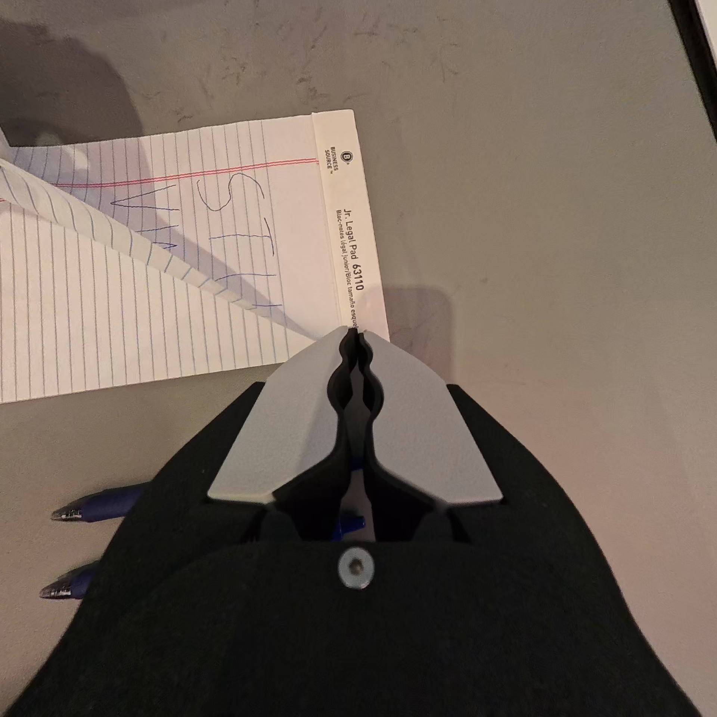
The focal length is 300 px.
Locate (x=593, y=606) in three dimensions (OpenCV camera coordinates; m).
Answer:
(0.038, 0.040, 0.048)

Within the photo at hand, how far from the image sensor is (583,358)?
0.151 m

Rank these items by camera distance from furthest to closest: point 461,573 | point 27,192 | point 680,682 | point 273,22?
1. point 273,22
2. point 680,682
3. point 27,192
4. point 461,573

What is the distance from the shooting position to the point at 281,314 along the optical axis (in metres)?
0.149

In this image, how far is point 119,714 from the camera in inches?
1.39

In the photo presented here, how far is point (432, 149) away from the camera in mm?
161

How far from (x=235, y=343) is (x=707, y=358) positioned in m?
0.237

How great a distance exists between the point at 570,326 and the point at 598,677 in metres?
0.149

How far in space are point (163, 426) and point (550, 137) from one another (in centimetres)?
25.0

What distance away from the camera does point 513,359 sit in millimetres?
151

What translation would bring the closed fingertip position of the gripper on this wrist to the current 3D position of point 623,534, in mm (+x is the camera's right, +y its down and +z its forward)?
(126, 94, 0)

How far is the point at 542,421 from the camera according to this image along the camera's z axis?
0.148 m

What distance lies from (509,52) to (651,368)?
0.187 m

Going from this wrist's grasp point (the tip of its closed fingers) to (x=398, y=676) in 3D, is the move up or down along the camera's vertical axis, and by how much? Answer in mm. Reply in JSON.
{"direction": "down", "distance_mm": 51}

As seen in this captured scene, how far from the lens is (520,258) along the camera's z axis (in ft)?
0.512

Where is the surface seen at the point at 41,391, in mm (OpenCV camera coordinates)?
(-151, 16, 144)

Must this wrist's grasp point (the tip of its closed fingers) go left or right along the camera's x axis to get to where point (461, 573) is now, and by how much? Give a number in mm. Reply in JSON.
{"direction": "right", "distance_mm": 17}

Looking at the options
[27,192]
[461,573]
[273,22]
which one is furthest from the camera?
[273,22]

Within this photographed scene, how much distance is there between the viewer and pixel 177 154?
157 millimetres

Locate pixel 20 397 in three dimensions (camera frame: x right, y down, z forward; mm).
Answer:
(-161, 19, 143)

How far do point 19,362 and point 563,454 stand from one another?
267 millimetres

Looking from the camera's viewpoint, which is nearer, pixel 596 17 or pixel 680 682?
pixel 680 682

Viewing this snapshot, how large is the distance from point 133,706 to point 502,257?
183 mm

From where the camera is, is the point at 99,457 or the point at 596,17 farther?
the point at 596,17

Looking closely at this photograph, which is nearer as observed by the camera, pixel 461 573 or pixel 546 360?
pixel 461 573

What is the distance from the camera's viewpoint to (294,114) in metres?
0.162

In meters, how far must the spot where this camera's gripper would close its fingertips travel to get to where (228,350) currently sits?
0.063
